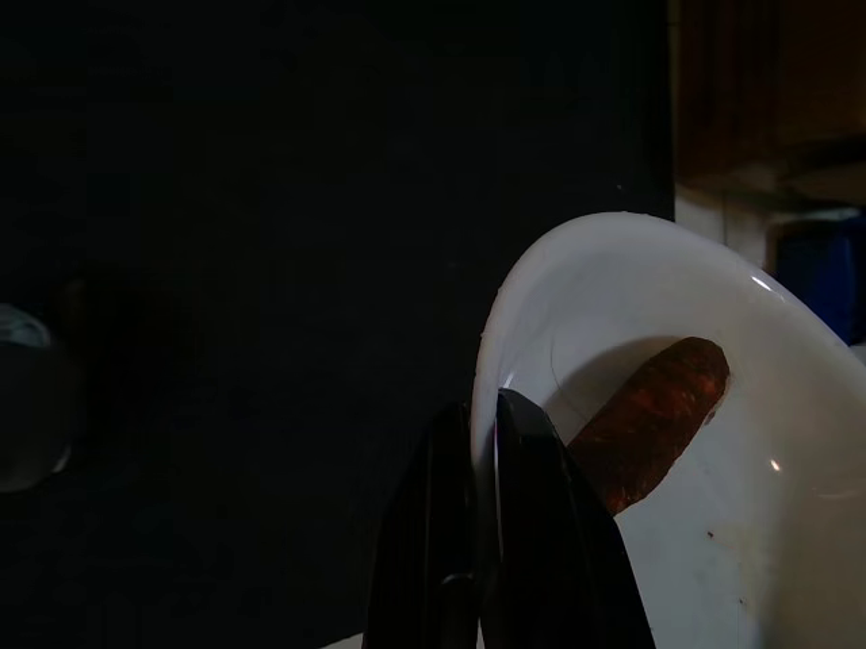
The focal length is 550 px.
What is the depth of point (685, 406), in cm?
14.6
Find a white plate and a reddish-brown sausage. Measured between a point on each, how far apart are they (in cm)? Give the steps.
White plate: at (704, 553), depth ≈ 14.7 cm
Reddish-brown sausage: at (648, 421), depth ≈ 13.7 cm
Gap across the image ≈ 4.2 cm
Depth gap = 14.7 - 13.7 = 1.0 cm
Straight-line distance = √(gap across the image² + depth gap²) = √(4.2² + 1.0²) = 4.3 cm
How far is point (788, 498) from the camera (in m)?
0.159
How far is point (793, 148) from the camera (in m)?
0.735
